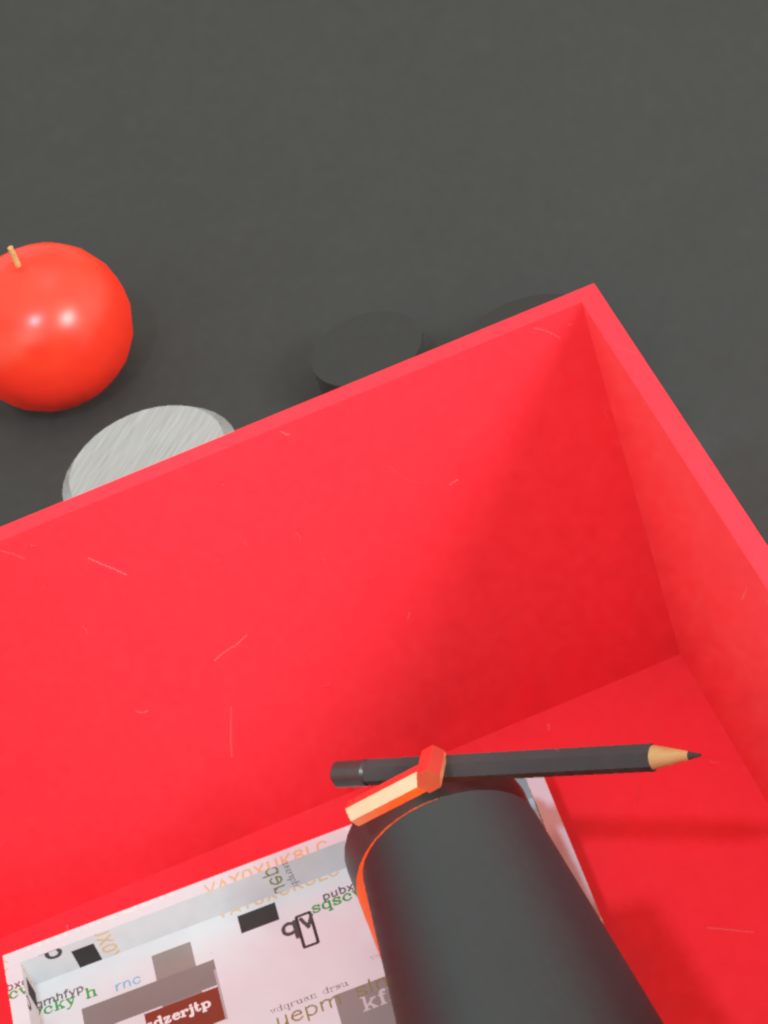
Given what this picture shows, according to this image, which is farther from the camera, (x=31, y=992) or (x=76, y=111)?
(x=76, y=111)

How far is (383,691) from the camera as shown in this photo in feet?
2.951

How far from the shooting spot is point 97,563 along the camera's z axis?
0.830m

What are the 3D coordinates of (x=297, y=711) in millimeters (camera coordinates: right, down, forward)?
(-30, 70, 894)

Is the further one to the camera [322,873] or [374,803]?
[322,873]

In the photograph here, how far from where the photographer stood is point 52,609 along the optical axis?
83.6cm

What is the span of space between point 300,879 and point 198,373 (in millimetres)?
317

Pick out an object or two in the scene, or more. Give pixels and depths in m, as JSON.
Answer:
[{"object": "pencil", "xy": [517, 764], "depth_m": 0.798}]

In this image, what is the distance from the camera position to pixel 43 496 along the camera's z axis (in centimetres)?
110.6

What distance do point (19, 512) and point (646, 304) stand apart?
0.934ft

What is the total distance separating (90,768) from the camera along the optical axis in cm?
88.2

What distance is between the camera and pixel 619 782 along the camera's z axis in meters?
0.893

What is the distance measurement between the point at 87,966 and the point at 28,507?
0.269m

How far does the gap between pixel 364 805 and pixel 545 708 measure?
0.139m

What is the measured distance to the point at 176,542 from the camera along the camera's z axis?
83.4 centimetres

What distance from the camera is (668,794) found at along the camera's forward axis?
0.883 metres

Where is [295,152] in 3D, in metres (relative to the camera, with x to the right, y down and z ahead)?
(-0.044, -0.177, 1.252)

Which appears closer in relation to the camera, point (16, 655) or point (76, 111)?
point (16, 655)
